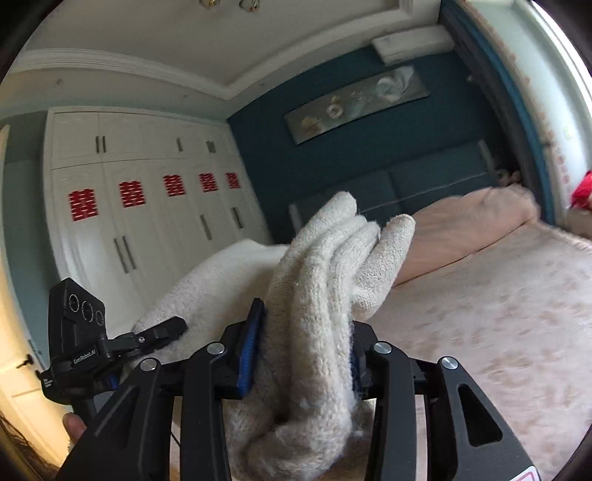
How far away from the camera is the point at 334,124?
191.4cm

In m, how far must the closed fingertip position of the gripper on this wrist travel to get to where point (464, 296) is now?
0.88

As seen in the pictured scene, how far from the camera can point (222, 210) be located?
76.45 inches

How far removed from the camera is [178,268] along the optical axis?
4.621 ft

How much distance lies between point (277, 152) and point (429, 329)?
2103 mm

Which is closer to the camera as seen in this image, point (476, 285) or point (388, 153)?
point (476, 285)

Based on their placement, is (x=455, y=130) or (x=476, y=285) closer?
(x=476, y=285)

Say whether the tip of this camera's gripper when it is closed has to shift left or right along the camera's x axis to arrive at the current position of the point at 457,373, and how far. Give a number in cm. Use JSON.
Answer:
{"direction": "right", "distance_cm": 5.7}

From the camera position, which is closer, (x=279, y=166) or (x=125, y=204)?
(x=125, y=204)

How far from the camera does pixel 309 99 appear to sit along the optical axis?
6.376 feet

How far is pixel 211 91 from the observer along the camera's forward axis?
5.626 feet

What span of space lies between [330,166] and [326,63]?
118.2cm

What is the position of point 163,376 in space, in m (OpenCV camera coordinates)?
(-0.050, 0.047, 0.065)

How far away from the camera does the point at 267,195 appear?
233.8 cm

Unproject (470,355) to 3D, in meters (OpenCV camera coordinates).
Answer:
(0.469, 0.287, 0.434)

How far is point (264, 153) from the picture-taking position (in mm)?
2254

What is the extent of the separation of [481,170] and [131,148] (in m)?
2.81

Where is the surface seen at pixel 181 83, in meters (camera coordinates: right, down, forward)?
(-0.991, -1.426, 1.398)

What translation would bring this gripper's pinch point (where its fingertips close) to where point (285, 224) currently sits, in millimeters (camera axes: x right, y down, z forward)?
(-113, -293, 2189)

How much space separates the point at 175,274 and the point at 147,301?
28.6 cm

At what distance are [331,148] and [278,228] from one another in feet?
3.19

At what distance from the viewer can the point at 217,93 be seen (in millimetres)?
1783

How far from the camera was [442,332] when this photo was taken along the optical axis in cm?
59.3

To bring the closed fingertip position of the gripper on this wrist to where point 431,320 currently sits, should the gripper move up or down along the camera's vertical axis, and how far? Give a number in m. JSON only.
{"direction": "down", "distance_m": 0.215}

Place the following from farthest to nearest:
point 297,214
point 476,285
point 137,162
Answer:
point 297,214 > point 137,162 > point 476,285

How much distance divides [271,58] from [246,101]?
0.65 meters

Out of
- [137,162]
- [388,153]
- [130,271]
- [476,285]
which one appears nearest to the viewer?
[476,285]
